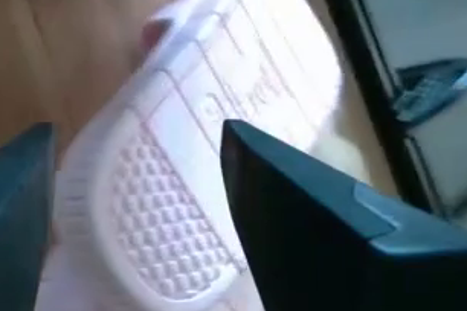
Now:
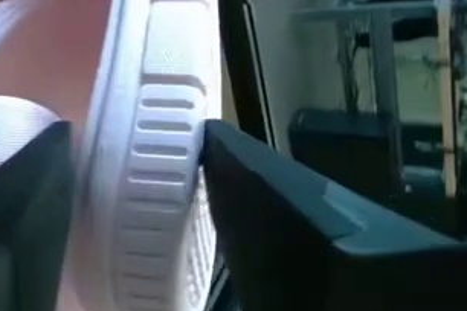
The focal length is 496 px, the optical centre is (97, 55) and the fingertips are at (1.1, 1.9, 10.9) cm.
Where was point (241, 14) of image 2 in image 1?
[404, 147]
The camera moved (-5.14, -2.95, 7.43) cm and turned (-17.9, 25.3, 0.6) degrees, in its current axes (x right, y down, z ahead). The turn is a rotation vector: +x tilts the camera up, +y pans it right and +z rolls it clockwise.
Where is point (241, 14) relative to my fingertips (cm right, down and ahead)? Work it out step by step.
Match in image 1: (404, 147)
Lens distortion: small
Without the rotation = (404, 147) rotated by (17.9, -25.3, -0.6) degrees = (151, -15)
Disparity in x = 151 - 241 = -90 px
Pixels from centre = 151 - 97 = 54 px
Depth = (focal length * move right - pixels from centre * move ahead) / disparity = (496 * (-5.14) - 54 * 7.43) / (-90) = (-2549.44 - 401.22) / (-90) = -2950.66 / (-90) = 32.8 cm
Right of the camera = (x - centre x) * depth / focal length = (241 - 97) * 32.8 / 496 = 9.5 cm
Down from the camera = (y - centre y) * depth / focal length = (14 - 55) * 32.8 / 496 = -2.7 cm
From the fingertips = (right, down, depth) - fingertips = (9.5, -2.7, 32.8) - (1.1, 1.9, 10.9) = (8.4, -4.6, 21.9) cm
Is that point where the fingertips would close? no
